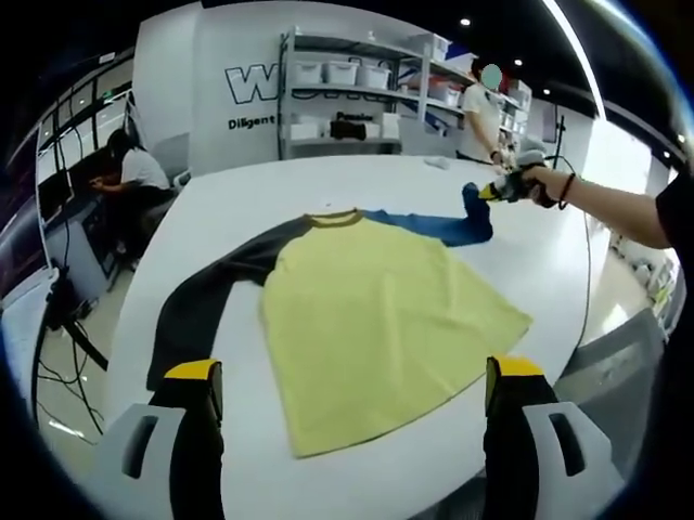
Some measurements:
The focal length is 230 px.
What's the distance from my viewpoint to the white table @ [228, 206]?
The white table @ [228, 206] appears at a camera distance of 21.9 inches.

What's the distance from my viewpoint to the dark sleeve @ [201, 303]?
The dark sleeve @ [201, 303] appears at a camera distance of 10.8 inches.

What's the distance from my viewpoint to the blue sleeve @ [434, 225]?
The blue sleeve @ [434, 225] appears at a camera distance of 19.8 inches.

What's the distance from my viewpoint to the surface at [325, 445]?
The surface at [325, 445] appears at a camera distance of 6.3 inches.

